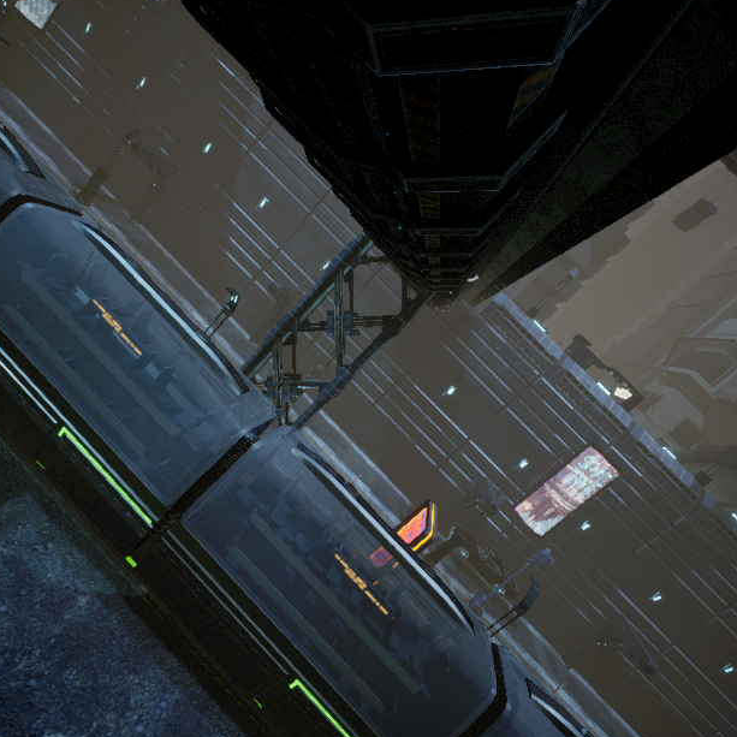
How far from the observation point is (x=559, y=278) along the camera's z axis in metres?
36.0

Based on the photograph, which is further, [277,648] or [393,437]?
[393,437]

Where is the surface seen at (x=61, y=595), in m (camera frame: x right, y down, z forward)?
(-7.38, 5.47, 9.39)

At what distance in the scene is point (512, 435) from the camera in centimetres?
2482

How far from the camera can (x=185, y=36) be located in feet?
84.6

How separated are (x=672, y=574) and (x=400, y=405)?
19707mm

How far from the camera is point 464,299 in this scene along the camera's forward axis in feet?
83.9

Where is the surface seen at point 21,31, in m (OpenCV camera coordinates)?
(-25.07, -24.31, 27.96)

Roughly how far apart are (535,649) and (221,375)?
85.0 ft

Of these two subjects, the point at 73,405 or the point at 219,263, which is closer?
the point at 73,405

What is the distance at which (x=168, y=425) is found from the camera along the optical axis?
9.32 metres

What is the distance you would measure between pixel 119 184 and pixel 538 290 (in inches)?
1407

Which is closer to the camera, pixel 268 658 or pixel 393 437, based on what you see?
pixel 268 658

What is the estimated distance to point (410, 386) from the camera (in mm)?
25490

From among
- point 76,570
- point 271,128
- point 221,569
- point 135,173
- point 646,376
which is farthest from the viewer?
point 646,376

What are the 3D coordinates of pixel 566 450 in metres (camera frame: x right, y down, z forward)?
(12.51, 5.14, 24.10)

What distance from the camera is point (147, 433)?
11.6 metres

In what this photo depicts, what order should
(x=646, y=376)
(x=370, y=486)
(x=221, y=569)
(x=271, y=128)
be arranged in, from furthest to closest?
1. (x=646, y=376)
2. (x=271, y=128)
3. (x=370, y=486)
4. (x=221, y=569)

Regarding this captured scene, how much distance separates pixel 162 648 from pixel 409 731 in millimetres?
6667

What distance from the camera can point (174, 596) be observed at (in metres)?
9.68

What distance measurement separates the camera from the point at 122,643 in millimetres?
9550

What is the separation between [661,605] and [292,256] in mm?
32861

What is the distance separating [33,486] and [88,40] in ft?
108
